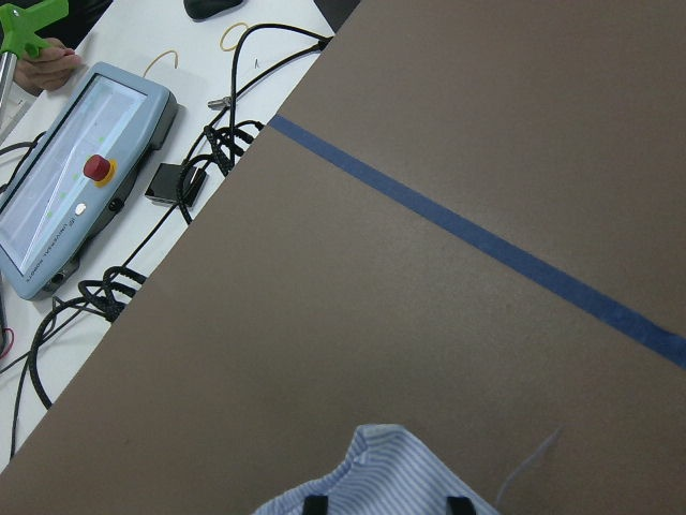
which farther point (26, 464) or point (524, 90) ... point (26, 464)
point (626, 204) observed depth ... 0.215 metres
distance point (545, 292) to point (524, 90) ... 0.114 metres
